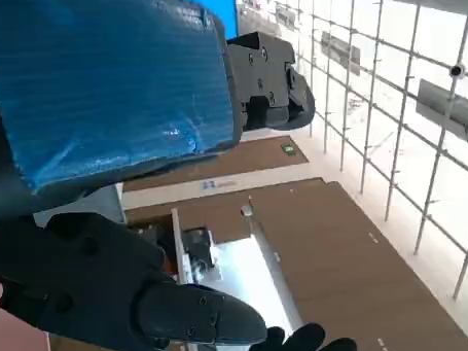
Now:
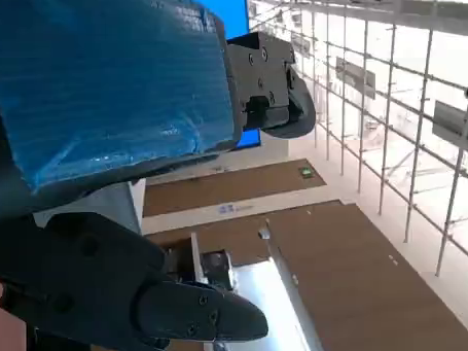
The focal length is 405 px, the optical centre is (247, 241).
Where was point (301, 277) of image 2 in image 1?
[283, 254]
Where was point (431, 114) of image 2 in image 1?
[415, 93]
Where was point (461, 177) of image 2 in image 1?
[442, 157]
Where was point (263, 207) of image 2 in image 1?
[245, 183]
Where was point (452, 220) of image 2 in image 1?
[432, 200]
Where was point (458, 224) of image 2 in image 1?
[437, 204]
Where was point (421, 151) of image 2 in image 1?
[404, 130]
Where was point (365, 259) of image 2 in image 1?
[346, 238]
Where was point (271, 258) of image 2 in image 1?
[252, 235]
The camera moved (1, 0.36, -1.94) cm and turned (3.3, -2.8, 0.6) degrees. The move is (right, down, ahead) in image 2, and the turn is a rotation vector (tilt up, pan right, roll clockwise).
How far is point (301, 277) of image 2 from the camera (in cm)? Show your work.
In image 1: (283, 254)
Lens distortion: small
With the camera's turn undone = (283, 254) rotated by (-3.3, 2.8, -0.6) degrees = (303, 277)
Disparity in x = 303 − 301 = 2 px, too small to triangulate
Estimated depth ≈ 320.4 cm
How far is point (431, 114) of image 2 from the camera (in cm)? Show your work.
In image 1: (415, 93)
Lens distortion: small
With the camera's turn undone = (415, 93) rotated by (-3.3, 2.8, -0.6) degrees = (434, 114)
Disparity in x = 434 − 431 = 3 px, too small to triangulate
Estimated depth ≈ 338.1 cm
